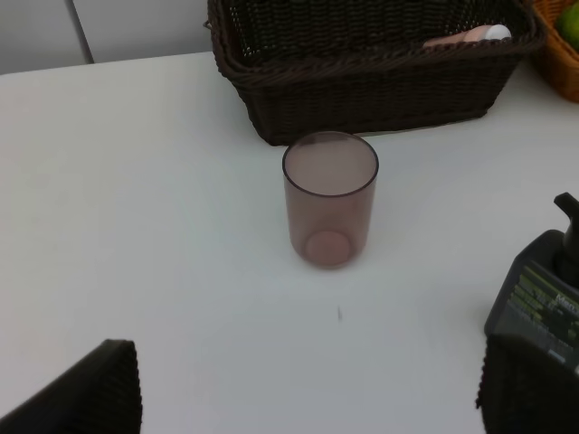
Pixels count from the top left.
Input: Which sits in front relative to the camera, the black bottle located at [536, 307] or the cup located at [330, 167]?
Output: The black bottle
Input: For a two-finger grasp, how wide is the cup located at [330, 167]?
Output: 2.5 in
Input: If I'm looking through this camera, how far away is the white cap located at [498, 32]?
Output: 20.2 in
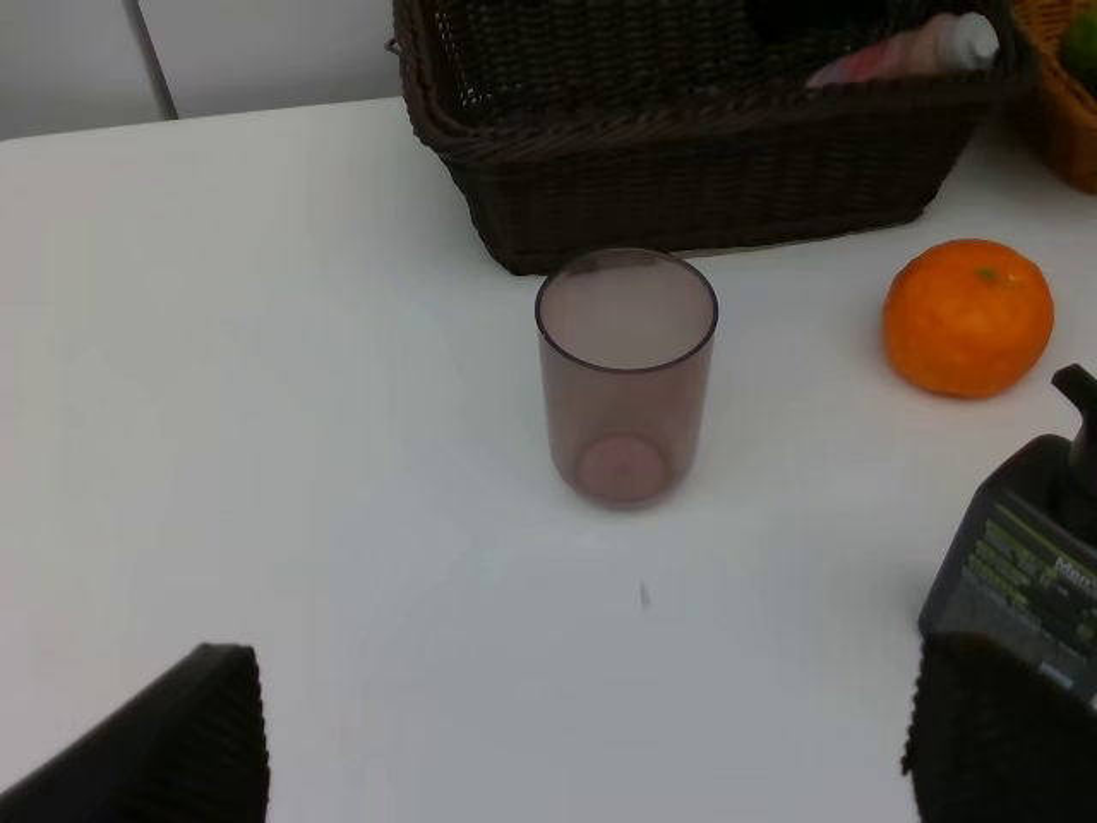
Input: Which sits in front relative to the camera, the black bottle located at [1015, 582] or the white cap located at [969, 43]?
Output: The black bottle
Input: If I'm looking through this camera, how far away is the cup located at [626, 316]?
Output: 16.8 in
